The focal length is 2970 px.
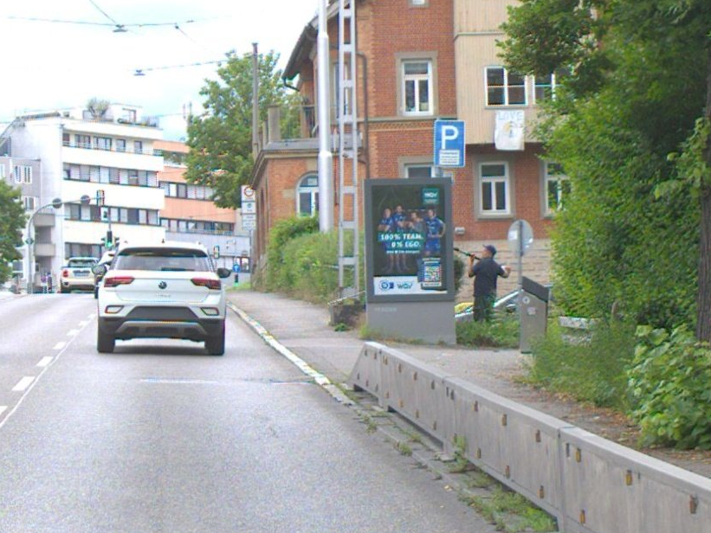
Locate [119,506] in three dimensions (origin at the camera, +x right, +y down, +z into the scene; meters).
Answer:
(-1.35, 1.37, 16.94)

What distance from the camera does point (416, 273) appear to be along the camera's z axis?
154 ft

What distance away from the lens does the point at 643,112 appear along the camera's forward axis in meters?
29.3

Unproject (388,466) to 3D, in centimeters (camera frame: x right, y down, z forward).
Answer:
(22, 137, 2045)

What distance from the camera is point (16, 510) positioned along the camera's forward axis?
16636mm

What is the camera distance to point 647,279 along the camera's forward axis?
30.5 metres

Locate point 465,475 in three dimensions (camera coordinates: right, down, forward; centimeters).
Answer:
(72, 136, 1948)

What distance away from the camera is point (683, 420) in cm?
2045

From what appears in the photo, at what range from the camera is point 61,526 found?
51.6 feet

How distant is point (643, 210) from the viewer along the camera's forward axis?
30.0 m

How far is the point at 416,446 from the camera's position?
22.8 meters

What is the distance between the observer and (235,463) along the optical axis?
20.4 meters
